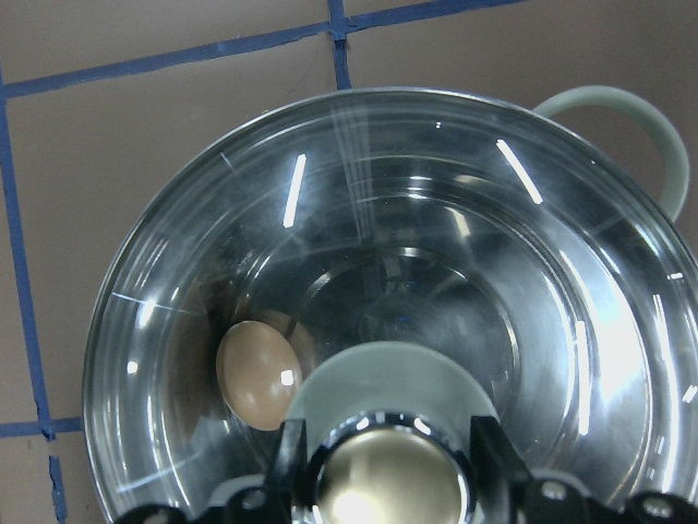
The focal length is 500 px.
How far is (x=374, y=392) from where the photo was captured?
6.22 inches

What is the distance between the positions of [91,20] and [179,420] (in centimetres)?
27.8

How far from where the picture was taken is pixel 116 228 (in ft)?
1.127

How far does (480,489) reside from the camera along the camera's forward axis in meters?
0.141

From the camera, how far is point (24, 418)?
0.357 metres

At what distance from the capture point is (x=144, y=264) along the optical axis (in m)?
0.203

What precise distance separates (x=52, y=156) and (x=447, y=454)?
33.7cm

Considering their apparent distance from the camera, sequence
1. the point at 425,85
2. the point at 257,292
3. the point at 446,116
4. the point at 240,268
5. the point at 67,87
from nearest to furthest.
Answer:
the point at 446,116 → the point at 240,268 → the point at 257,292 → the point at 425,85 → the point at 67,87

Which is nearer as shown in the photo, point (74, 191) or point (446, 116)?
point (446, 116)

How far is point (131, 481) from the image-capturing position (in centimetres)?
20.8

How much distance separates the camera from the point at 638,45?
0.986 ft

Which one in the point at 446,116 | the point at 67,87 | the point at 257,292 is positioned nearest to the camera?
the point at 446,116

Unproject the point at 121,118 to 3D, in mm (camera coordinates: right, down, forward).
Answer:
(-158, -95, 339)

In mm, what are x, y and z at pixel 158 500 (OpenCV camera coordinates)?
(-84, 102, 213)

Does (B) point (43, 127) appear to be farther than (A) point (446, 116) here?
Yes

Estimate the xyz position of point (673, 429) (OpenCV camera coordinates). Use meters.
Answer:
(0.119, 0.064, 0.188)

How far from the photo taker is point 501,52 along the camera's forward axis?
1.017ft

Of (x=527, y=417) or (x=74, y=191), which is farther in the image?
(x=74, y=191)

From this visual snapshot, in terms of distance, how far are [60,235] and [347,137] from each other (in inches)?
9.88

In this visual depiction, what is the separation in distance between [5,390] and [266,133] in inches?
11.99

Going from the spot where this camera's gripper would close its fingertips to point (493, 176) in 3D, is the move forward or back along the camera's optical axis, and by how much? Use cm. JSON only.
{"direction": "forward", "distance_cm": 4.5}

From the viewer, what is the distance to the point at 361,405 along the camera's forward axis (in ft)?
0.501

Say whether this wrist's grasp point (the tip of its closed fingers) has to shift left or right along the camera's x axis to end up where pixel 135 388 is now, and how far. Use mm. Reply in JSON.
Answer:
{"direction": "left", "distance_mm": 103}

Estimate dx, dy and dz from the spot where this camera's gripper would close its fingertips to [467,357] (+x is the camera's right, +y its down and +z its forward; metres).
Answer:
(0.051, -0.005, 0.121)

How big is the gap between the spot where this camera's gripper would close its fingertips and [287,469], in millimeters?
48

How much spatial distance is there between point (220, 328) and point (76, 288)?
15.6 centimetres

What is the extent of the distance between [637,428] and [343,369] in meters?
0.126
